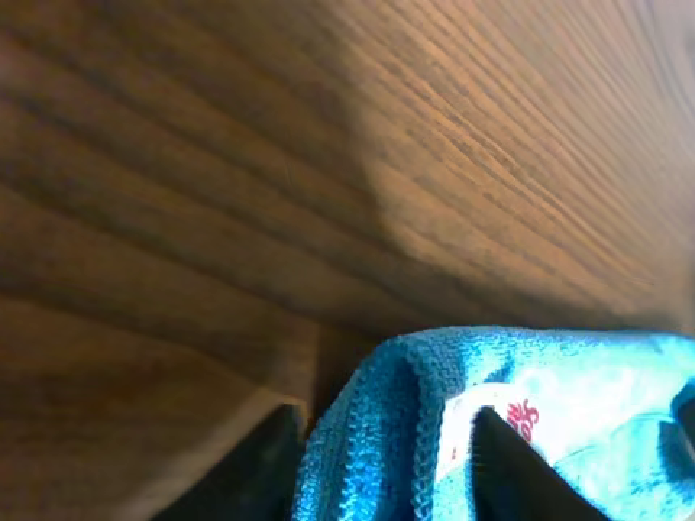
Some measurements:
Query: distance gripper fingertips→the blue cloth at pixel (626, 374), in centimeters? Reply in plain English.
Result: The blue cloth is located 14.9 cm from the end effector's fingertips.
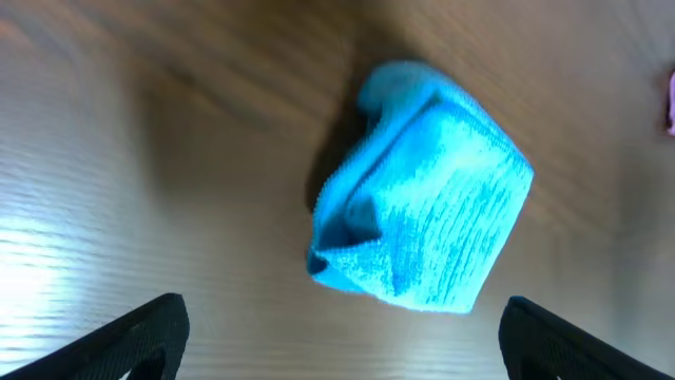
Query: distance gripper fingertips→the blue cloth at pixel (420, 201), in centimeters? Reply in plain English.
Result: The blue cloth is located 12.3 cm from the end effector's fingertips.
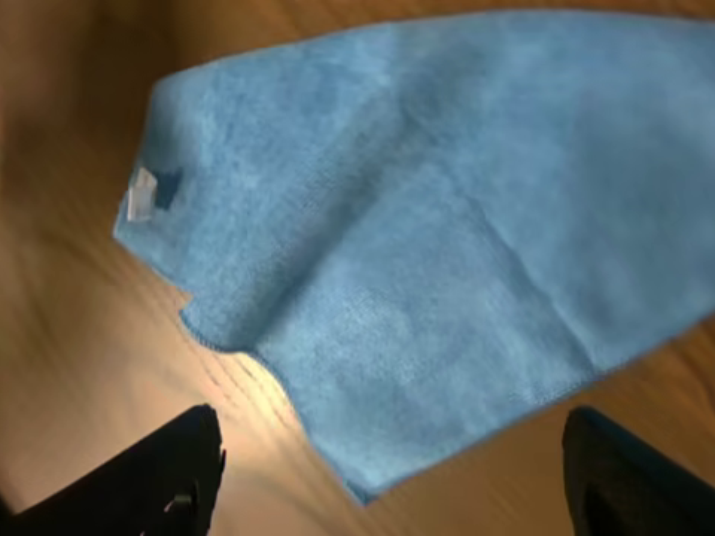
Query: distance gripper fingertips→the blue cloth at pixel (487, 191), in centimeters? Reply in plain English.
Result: The blue cloth is located 15.9 cm from the end effector's fingertips.
